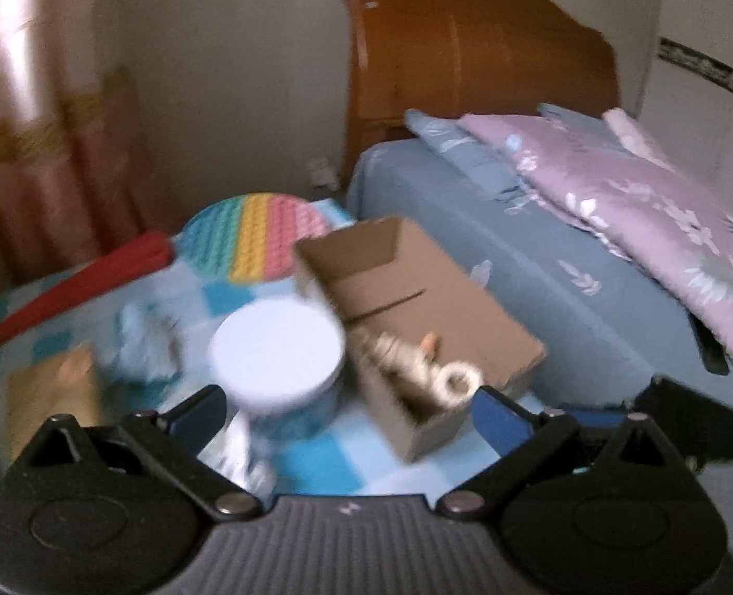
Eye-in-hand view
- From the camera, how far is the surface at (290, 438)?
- about 11.1 inches
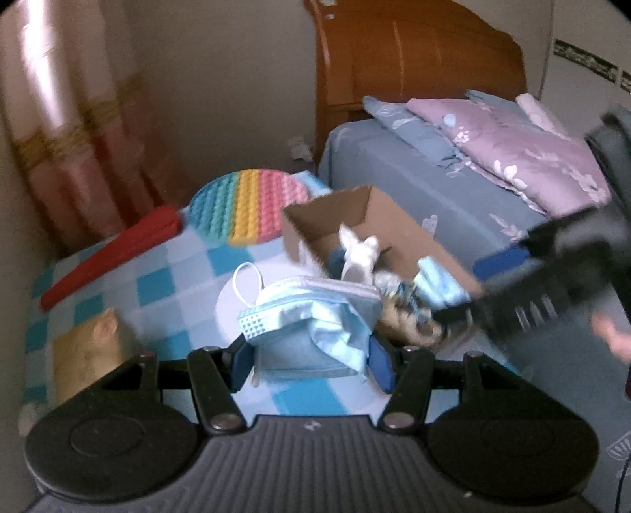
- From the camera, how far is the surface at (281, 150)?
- about 47.2 inches
